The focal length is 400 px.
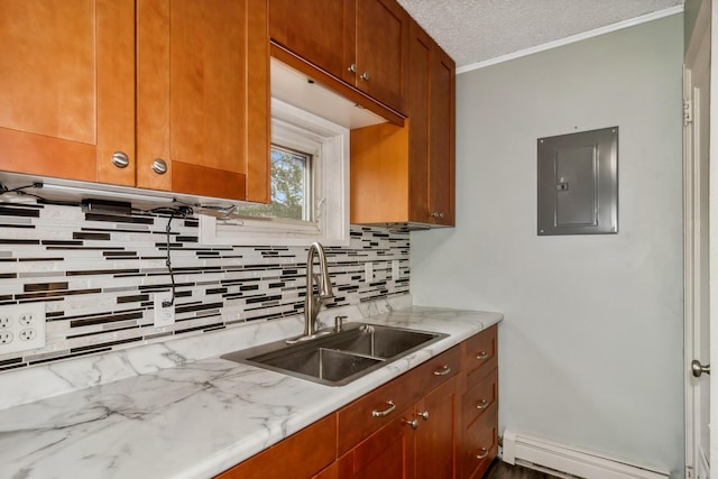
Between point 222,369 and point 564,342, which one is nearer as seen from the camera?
point 222,369

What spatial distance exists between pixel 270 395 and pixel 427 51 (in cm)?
185

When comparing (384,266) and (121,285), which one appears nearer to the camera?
(121,285)

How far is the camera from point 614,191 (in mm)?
1995

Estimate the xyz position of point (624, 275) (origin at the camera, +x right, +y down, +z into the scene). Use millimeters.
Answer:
(1307, 177, 1980)

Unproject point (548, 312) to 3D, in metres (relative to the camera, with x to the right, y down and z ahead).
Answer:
(1.02, 0.39, 2.17)

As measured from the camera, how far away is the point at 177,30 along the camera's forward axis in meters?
0.94

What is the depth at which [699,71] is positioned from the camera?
1540 mm

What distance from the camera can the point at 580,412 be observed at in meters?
2.08

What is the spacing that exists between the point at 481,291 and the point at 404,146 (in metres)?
1.00

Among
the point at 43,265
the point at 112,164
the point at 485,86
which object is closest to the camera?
the point at 112,164

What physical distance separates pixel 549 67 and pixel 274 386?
2.14 metres

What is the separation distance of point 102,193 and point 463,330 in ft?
4.83

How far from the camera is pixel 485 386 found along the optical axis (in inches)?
81.9

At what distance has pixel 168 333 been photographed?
1285mm

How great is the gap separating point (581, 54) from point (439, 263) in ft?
4.46

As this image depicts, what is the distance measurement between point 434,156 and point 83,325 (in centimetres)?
173

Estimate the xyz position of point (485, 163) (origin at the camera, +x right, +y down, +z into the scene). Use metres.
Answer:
(0.74, -0.45, 2.36)

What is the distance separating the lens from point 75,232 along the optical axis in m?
1.08

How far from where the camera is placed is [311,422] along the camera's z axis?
0.94 metres

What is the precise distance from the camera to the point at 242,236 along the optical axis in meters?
1.54

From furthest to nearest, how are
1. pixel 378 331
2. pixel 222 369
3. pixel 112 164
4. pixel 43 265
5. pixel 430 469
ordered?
pixel 378 331
pixel 430 469
pixel 222 369
pixel 43 265
pixel 112 164

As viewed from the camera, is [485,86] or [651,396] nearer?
[651,396]
